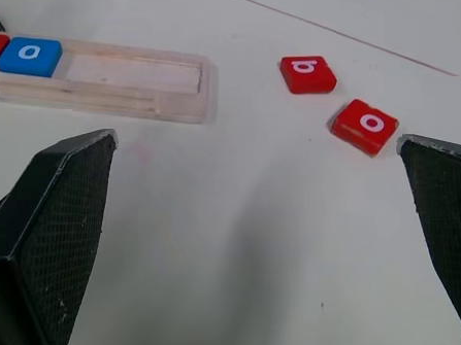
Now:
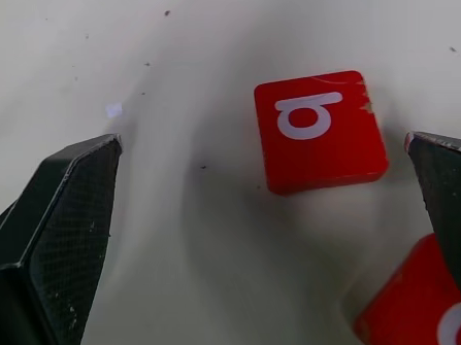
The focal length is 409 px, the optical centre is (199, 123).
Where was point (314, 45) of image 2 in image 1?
[283, 51]
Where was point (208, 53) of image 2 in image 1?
[238, 50]
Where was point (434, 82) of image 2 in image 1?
[333, 65]
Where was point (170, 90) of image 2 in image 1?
[223, 60]
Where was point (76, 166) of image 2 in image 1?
on the gripper
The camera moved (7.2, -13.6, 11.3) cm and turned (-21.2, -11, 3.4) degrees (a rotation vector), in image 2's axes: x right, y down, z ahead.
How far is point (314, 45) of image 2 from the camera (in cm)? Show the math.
Match in image 1: (283, 51)
Lens distortion: small
Corrected for the turn = (283, 51) rotated by (21.2, 11, -3.4) degrees = (381, -146)
Parallax in y = -146 - 45 = -191 px
Pixels from centre = -146 - 123 = -269 px
Depth = (focal length × move down - pixels from centre × move ahead) / parallax = (409 × (-13.6) - (-269) × 11.3) / (-191) = (-5562.4 - (-3039.7)) / (-191) = -2522.7 / (-191) = 13.2 cm
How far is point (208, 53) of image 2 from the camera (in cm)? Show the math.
Match in image 1: (238, 50)
Lens distortion: small
Corrected for the turn = (238, 50) rotated by (21.2, 11, -3.4) degrees = (323, -139)
Parallax in y = -139 - 53 = -192 px
Pixels from centre = -139 - 123 = -262 px
Depth = (focal length × move down - pixels from centre × move ahead) / parallax = (409 × (-13.6) - (-262) × 11.3) / (-192) = (-5562.4 - (-2960.6)) / (-192) = -2601.8 / (-192) = 13.6 cm
